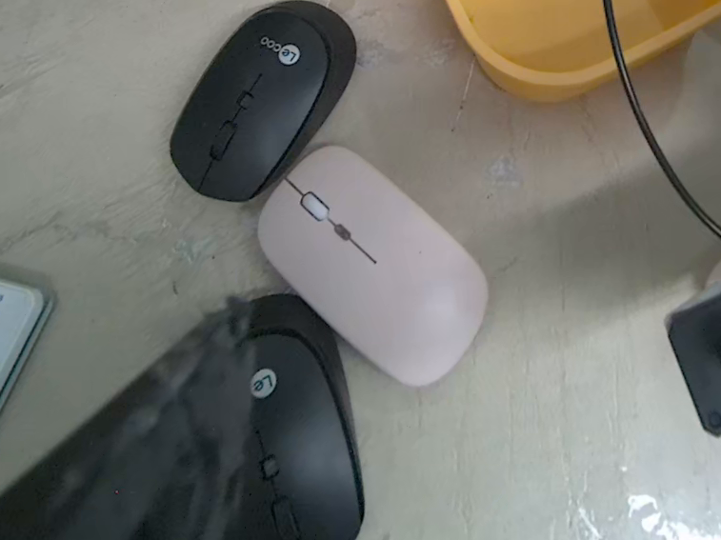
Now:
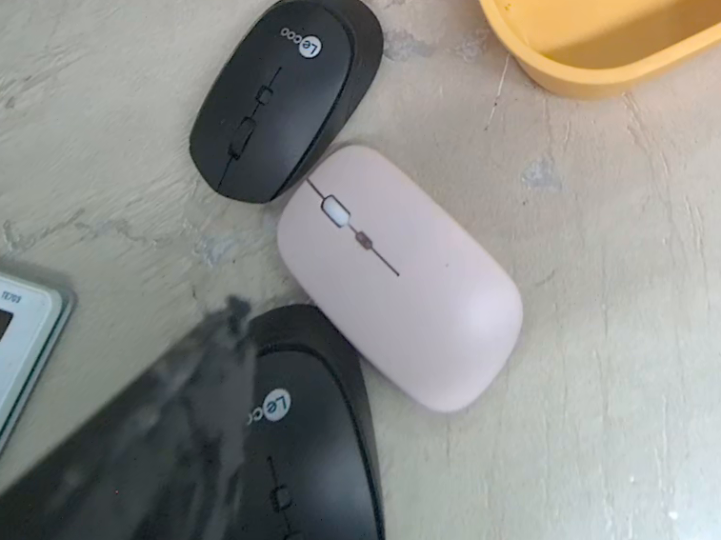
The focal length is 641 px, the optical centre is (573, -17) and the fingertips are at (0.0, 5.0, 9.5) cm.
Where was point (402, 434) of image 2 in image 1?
[378, 409]
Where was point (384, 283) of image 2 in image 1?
[361, 271]
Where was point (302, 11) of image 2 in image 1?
[280, 22]
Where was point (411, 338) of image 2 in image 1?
[387, 320]
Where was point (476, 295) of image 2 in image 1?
[446, 280]
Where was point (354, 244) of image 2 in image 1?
[333, 235]
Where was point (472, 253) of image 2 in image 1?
[443, 242]
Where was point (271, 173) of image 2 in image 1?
[251, 173]
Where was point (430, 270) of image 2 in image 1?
[404, 257]
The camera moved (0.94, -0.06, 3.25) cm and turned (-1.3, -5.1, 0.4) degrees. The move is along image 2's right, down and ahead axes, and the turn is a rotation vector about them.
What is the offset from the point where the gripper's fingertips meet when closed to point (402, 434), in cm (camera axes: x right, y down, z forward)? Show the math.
Same point in image 1: (378, 409)
Lens distortion: small
Corrected for the turn = (378, 409) rotated by (1.3, 5.1, -0.4) degrees = (444, 380)
Disparity in y = 380 − 434 = -54 px
Pixels from centre = 380 − (-17) = 397 px
Depth = (focal length × move down − pixels from centre × move ahead) ÷ disparity = (641 × (-0.06) − 397 × 3.25) ÷ (-54) = (-38.46 − 1290.25) ÷ (-54) = -1328.71 ÷ (-54) = 24.6 cm
Right of the camera ≈ -6.5 cm
Down from the camera ≈ 16.3 cm
Offset = (right, down, depth) − fingertips = (-6.5, 16.3, 24.6) − (0.0, 5.0, 9.5) = (-6.5, 11.3, 15.1) cm
Between the fingers? no
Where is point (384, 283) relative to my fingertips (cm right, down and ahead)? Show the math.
Same point in image 1: (361, 271)
Lens distortion: small
Corrected for the turn = (361, 271) rotated by (1.3, 5.1, -0.4) degrees = (426, 248)
Disparity in x = 426 − 384 = 42 px
Pixels from centre = 426 − 573 = -147 px
Depth = (focal length × move right − pixels from centre × move ahead) ÷ disparity = (641 × 0.94 − (-147) × 3.25) ÷ 42 = (602.54 − (-477.75)) ÷ 42 = 1080.29 ÷ 42 = 25.7 cm
Right of the camera ≈ -7.6 cm
Down from the camera ≈ 11.3 cm
Offset = (right, down, depth) − fingertips = (-7.6, 11.3, 25.7) − (0.0, 5.0, 9.5) = (-7.6, 6.3, 16.2) cm
Between the fingers? no
